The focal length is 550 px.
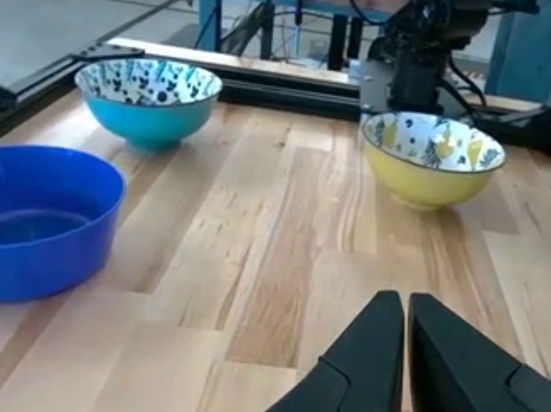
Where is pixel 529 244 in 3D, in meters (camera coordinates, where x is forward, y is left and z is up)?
(0.409, -0.202, -0.031)

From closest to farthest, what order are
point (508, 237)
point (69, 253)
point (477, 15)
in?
point (69, 253)
point (508, 237)
point (477, 15)

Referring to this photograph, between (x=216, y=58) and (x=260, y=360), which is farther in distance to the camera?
(x=216, y=58)

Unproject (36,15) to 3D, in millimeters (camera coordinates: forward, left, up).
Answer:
(3977, 1567, 1265)

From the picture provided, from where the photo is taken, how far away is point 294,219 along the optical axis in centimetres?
41.8

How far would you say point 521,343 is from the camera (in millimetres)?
309

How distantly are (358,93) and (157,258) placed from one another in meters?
0.367

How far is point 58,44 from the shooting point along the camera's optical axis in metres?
3.497

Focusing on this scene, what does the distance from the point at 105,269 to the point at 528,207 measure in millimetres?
349

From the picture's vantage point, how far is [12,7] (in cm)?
406.6

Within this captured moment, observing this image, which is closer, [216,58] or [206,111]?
[206,111]

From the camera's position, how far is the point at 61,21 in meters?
3.929

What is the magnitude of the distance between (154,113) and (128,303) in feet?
0.620

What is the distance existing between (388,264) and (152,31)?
138.66 inches

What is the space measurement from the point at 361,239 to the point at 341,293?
6.8cm

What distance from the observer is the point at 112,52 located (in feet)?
2.216

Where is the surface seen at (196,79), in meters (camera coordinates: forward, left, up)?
(0.541, 0.072, 0.119)

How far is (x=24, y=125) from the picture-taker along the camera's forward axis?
1.713 ft

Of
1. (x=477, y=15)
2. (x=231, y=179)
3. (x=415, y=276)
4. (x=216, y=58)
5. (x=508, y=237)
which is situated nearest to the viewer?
(x=415, y=276)

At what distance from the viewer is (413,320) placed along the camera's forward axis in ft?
0.292

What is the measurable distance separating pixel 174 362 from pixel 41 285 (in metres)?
0.088

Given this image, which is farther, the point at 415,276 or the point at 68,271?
the point at 415,276

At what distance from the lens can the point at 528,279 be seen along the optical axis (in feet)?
1.204
